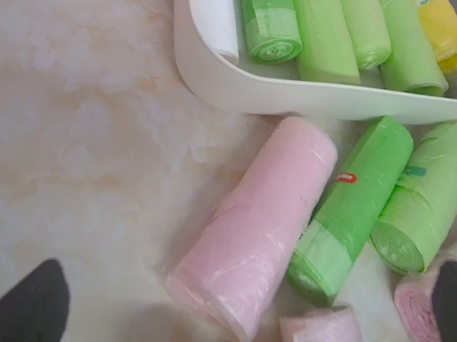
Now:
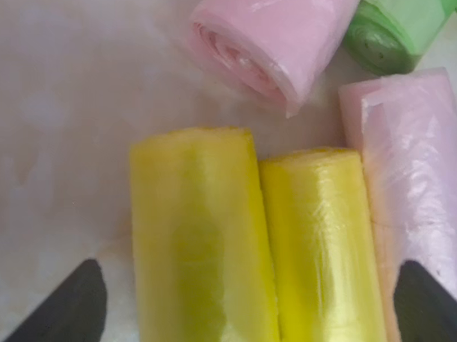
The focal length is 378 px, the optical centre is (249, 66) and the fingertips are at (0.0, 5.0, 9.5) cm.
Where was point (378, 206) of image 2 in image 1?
out of view
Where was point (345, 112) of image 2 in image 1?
[284, 340]
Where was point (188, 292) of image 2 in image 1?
out of view
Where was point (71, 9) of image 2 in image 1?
[89, 259]
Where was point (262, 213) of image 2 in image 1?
out of view
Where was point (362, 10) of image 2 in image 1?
[294, 260]
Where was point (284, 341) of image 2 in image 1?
out of view
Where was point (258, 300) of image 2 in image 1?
out of view
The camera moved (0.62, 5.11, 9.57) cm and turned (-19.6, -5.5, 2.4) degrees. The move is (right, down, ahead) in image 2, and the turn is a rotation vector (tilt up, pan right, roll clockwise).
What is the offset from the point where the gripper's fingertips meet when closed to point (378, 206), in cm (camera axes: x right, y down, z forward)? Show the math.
In image 1: out of view, so can't triangulate
Depth: about 15.4 cm
Right of the camera: about 5.3 cm
Down from the camera: about 5.4 cm
From the fingertips = (right, down, depth) - fingertips = (5.3, 5.4, 15.4) - (0.0, 5.0, 9.5) = (5.3, 0.4, 5.9) cm
Would closing now pinch that exact spot? no
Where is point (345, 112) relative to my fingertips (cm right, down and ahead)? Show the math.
In image 1: (284, 340)
Lens distortion: small, but non-square pixels can throw off triangulation
Depth: about 17.3 cm
Right of the camera = (x - centre x) * depth / focal length = (345 - 249) * 17.3 / 378 = 4.4 cm
Down from the camera = (y - centre y) * depth / focal length = (112 - 66) * 17.3 / 378 = 2.1 cm
From the fingertips = (right, down, depth) - fingertips = (4.4, 2.1, 17.3) - (0.0, 5.0, 9.5) = (4.4, -2.9, 7.8) cm
Would closing now pinch that exact spot? no
